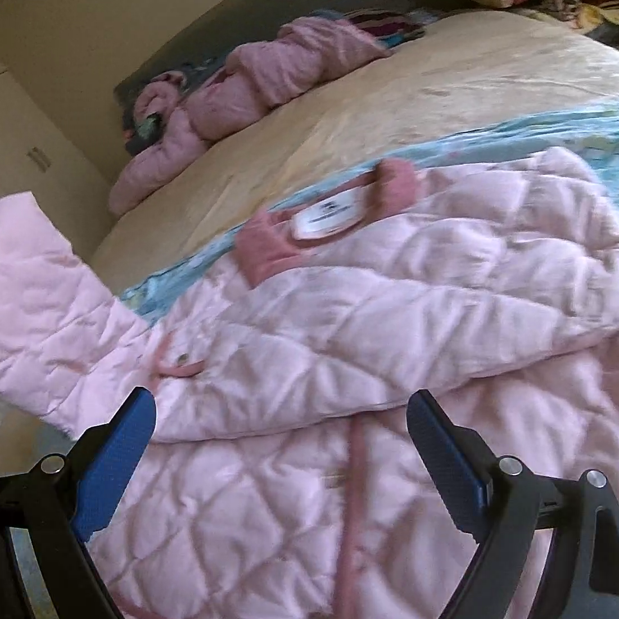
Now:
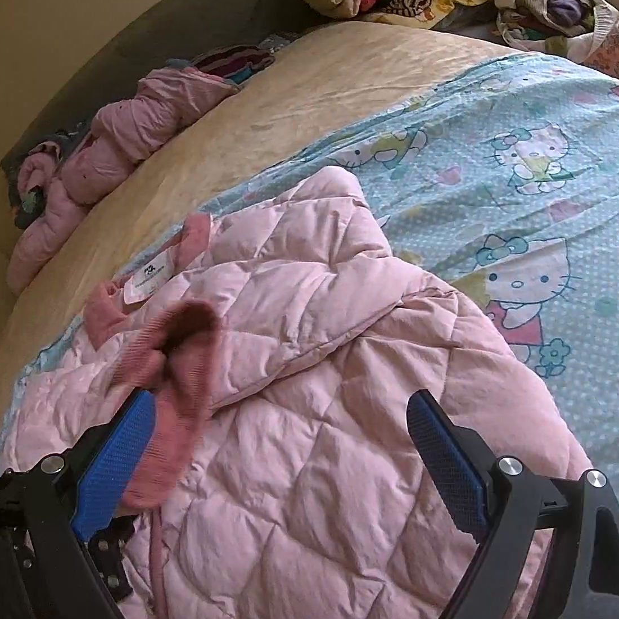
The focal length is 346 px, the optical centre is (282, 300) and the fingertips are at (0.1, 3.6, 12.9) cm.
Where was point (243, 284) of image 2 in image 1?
[500, 247]
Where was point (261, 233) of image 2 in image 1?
[513, 198]
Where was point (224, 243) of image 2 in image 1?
[466, 195]
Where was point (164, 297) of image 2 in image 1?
[384, 234]
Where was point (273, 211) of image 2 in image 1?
[518, 177]
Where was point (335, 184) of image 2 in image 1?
[579, 167]
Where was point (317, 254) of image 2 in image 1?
[576, 235]
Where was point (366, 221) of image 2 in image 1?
[615, 213]
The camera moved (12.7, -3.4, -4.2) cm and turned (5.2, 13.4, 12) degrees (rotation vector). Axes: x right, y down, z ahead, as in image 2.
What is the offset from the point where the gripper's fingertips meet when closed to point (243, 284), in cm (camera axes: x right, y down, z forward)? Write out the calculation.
Match in image 1: (500, 247)
Lens distortion: too large to triangulate
Estimated depth ≈ 29.0 cm
Right of the camera = (x − centre x) × depth / focal length = (243 − 282) × 29.0 / 346 = -3.3 cm
Down from the camera = (y − centre y) × depth / focal length = (284 − 300) × 29.0 / 346 = -1.3 cm
From the fingertips = (right, down, depth) − fingertips = (-3.3, -1.3, 29.0) − (0.1, 3.6, 12.9) = (-3.4, -4.9, 16.1) cm
Between the fingers? no
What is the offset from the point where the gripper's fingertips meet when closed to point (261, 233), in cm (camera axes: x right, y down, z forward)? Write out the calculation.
Match in image 1: (513, 198)
Lens distortion: too large to triangulate
Estimated depth ≈ 31.2 cm
Right of the camera = (x − centre x) × depth / focal length = (261 − 282) × 31.2 / 346 = -1.9 cm
Down from the camera = (y − centre y) × depth / focal length = (233 − 300) × 31.2 / 346 = -6.0 cm
From the fingertips = (right, down, depth) − fingertips = (-1.9, -6.0, 31.2) − (0.1, 3.6, 12.9) = (-2.0, -9.6, 18.3) cm
Between the fingers? no
